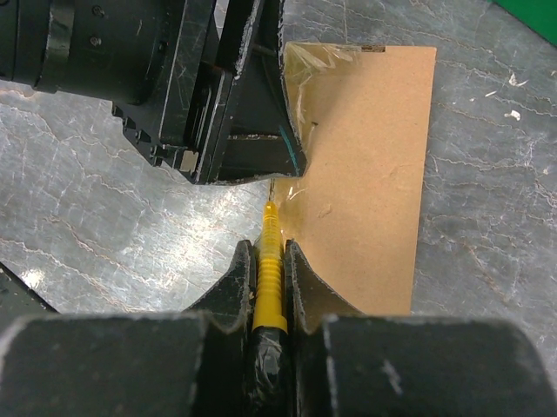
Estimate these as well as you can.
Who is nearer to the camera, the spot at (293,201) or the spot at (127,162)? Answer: the spot at (293,201)
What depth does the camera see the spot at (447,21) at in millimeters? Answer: 249 mm
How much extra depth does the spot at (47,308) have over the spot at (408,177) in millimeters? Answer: 92 mm
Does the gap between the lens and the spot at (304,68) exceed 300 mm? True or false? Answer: false
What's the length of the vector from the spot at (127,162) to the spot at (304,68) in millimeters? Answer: 169 mm
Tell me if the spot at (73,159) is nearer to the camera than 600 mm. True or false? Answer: true
